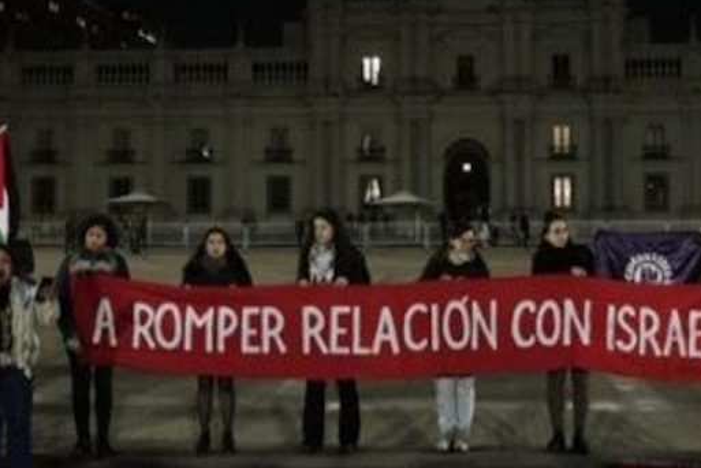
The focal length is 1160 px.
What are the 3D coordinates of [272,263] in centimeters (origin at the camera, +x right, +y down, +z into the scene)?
(-214, 80, 3254)

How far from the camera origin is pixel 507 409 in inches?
422

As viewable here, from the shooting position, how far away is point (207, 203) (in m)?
59.8

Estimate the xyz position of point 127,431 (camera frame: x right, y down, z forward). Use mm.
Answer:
(-1863, 1651, 10080)

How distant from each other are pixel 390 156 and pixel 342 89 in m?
4.09

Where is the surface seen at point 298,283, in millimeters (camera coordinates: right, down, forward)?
(-399, 384, 9141)

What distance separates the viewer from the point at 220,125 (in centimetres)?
5959

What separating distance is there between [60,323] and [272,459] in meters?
1.93

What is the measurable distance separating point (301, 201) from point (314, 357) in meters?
49.7

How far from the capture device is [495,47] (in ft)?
189

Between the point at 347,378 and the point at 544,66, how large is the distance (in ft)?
166

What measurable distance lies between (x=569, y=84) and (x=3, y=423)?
51617 millimetres

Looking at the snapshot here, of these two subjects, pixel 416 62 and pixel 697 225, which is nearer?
pixel 697 225

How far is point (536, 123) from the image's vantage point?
57.3 meters

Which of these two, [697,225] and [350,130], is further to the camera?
[350,130]

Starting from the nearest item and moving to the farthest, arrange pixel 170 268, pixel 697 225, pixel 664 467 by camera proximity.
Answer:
pixel 664 467 → pixel 170 268 → pixel 697 225

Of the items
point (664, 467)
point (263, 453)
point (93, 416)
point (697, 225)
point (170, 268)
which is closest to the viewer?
point (664, 467)

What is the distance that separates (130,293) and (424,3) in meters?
50.1

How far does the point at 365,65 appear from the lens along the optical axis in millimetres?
58317

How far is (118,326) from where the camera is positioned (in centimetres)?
917

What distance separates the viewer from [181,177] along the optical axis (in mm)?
59712

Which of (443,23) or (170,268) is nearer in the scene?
(170,268)

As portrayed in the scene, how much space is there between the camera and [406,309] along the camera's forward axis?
29.2ft
